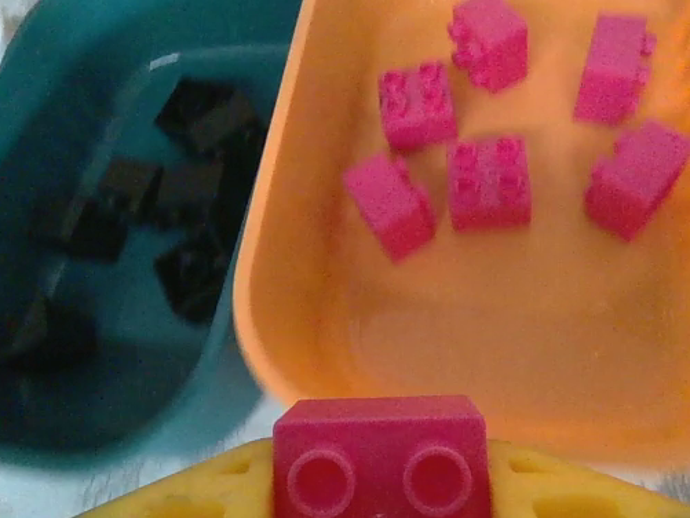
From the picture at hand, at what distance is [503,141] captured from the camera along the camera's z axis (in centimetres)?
21.2

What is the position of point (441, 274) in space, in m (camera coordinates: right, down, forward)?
(0.040, 0.007, 0.220)

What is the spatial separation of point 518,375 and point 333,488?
141 millimetres

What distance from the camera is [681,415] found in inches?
6.61

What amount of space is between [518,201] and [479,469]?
0.498 ft

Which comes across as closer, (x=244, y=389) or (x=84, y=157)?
(x=244, y=389)

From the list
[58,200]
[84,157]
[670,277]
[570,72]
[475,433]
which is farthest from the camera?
[84,157]

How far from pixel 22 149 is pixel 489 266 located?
0.770 feet

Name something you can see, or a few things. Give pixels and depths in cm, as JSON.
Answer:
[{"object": "magenta-pink brick", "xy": [382, 492], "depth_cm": 7.0}]

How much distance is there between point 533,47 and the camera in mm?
251

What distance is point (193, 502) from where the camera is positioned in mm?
72

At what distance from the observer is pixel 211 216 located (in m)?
0.241

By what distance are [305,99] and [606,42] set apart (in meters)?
0.122

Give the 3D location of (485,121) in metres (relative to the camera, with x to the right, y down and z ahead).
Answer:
(0.064, -0.063, 0.243)

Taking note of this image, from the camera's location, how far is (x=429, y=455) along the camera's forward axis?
6.9 cm

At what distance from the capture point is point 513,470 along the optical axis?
0.077 m

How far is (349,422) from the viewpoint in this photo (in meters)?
0.072

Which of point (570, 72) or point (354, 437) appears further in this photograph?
point (570, 72)
